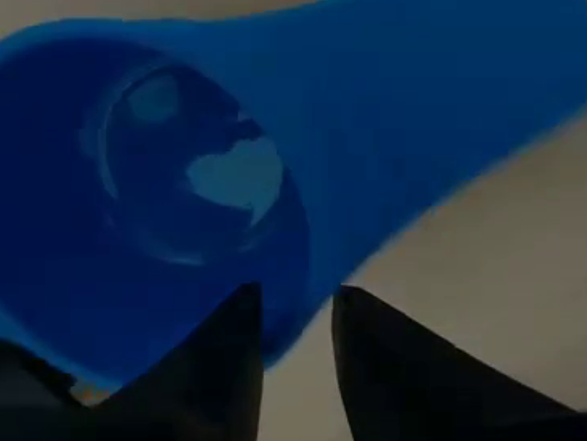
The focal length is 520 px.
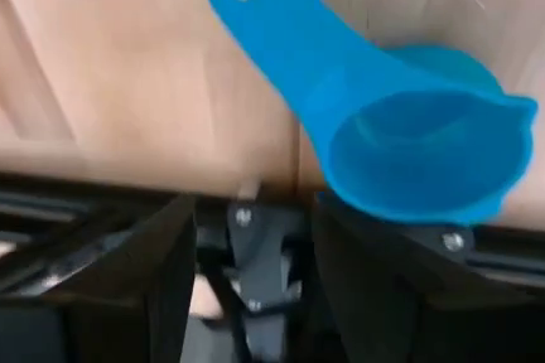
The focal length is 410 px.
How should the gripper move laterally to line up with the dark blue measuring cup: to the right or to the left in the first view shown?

left

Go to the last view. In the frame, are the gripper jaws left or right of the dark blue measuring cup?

left

